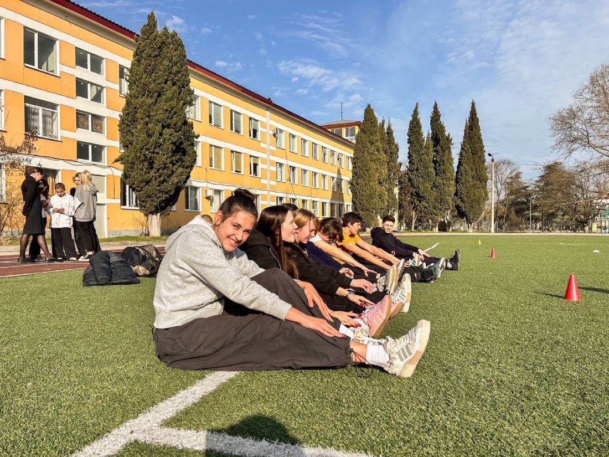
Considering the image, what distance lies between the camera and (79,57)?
1980cm

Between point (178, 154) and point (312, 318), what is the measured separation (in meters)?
18.6

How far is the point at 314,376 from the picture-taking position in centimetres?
247

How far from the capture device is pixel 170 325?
2500 millimetres

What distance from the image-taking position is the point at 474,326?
12.4 ft

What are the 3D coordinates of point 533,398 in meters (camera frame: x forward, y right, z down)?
(2.19, 1.17, 0.86)

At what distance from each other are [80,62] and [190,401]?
72.0 ft

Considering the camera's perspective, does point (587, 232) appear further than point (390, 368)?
Yes

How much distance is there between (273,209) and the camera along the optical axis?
149 inches

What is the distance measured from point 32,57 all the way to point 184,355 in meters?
20.2

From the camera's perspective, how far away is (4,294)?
17.6 ft

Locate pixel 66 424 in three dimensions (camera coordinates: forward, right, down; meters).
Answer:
(1.91, -1.06, 0.87)

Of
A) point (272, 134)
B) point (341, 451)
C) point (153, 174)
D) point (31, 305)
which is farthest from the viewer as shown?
point (272, 134)

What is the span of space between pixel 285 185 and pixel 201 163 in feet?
36.6

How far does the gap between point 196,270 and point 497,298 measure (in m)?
4.24

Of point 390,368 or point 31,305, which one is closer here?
point 390,368

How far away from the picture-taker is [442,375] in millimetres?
2502

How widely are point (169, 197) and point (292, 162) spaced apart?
19468 millimetres

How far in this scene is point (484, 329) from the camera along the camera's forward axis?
3670 millimetres

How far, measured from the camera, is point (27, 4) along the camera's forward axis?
1744 centimetres

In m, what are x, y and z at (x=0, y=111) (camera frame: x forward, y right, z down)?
(16.23, -11.50, -4.44)

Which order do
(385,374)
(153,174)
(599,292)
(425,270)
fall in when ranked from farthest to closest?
(153,174), (425,270), (599,292), (385,374)

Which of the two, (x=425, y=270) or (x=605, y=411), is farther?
(x=425, y=270)
